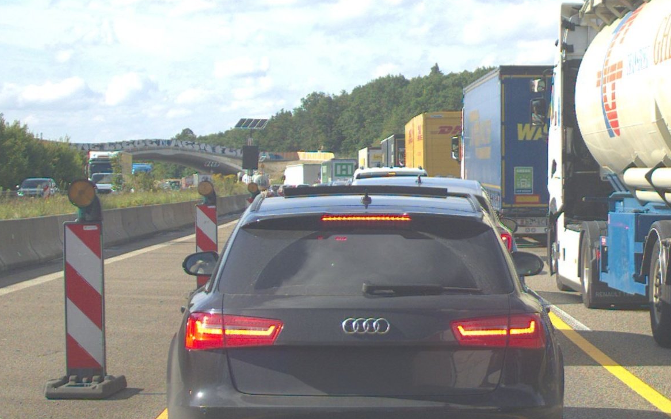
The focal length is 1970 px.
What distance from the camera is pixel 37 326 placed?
2024cm

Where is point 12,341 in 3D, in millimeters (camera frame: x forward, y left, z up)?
(18627, 3030, -1231)

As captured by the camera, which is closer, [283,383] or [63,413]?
[283,383]

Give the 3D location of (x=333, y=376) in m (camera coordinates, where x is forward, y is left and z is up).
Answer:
(8.52, 0.01, -0.72)

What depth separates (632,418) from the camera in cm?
1263

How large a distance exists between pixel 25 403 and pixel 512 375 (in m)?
5.75

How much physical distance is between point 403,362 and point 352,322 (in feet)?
0.92

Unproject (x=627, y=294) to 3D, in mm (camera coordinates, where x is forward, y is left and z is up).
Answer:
(22825, -3392, -986)

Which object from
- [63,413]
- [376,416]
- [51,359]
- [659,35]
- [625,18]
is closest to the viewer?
[376,416]

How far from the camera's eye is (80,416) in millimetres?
12794

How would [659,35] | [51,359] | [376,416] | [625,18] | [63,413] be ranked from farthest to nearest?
[625,18]
[659,35]
[51,359]
[63,413]
[376,416]

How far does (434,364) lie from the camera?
27.3ft

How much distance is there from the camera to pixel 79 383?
544 inches

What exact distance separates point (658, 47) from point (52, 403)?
7.94m

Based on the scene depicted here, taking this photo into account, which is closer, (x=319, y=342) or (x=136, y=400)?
(x=319, y=342)

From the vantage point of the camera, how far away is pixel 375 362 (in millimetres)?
8459

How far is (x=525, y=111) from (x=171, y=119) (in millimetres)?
28630

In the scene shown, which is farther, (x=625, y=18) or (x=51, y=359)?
(x=625, y=18)

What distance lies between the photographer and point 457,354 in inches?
334

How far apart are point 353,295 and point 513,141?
3431 centimetres

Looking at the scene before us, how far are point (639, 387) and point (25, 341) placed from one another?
6564mm

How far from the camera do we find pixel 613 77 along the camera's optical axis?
22303mm

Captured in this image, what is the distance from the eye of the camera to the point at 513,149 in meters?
42.7
